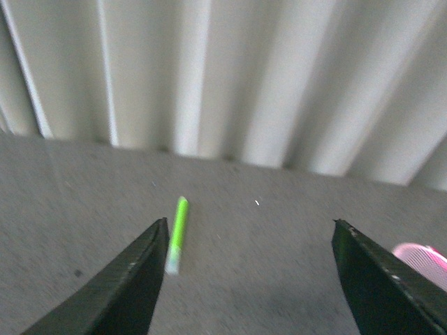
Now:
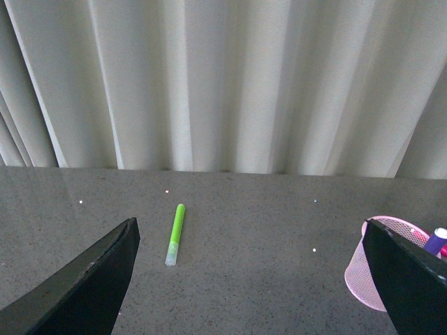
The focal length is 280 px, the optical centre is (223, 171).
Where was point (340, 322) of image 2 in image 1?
out of view
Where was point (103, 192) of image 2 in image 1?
[93, 173]
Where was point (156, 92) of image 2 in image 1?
[163, 63]
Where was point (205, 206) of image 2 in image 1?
[210, 201]
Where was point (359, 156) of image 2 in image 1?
[375, 159]
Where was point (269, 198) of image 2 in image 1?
[278, 198]
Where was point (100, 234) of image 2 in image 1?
[90, 228]
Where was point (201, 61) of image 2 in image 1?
[224, 34]
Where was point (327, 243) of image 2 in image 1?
hidden
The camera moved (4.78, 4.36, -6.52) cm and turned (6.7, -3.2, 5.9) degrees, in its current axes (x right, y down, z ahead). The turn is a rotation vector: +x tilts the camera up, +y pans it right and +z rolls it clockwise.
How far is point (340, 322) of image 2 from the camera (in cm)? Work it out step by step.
Match in image 1: out of view, so can't triangulate
Depth: about 36.5 cm
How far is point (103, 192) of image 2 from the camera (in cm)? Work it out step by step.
Match in image 1: (93, 173)
Lens distortion: small
With the camera's turn undone = (93, 173) rotated by (-6.7, 3.2, -5.9) degrees = (113, 218)
Disparity in y = 218 - 192 = 26 px
Pixels from centre = 218 - 171 = 47 px
Depth = (focal length * move down - pixels from centre * move ahead) / disparity = (280 * 4.36 - 47 * (-6.52)) / 26 = (1220.8 - (-306.44)) / 26 = 1527.24 / 26 = 58.7 cm
